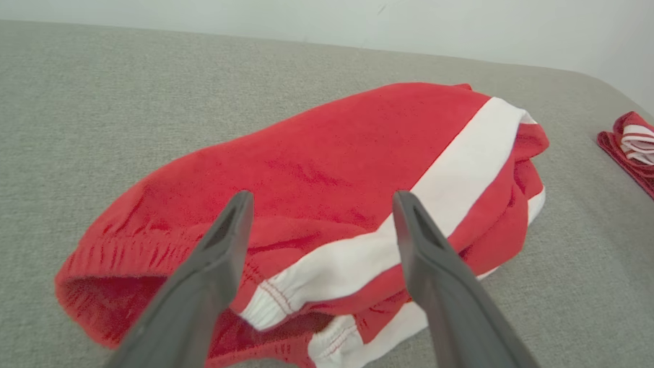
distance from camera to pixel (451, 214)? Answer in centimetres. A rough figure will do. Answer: Approximately 20 cm
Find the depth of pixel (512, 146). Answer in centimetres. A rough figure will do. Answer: Approximately 23 cm
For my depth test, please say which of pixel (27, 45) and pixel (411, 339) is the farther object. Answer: Pixel (27, 45)
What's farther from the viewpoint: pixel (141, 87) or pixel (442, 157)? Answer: Pixel (141, 87)
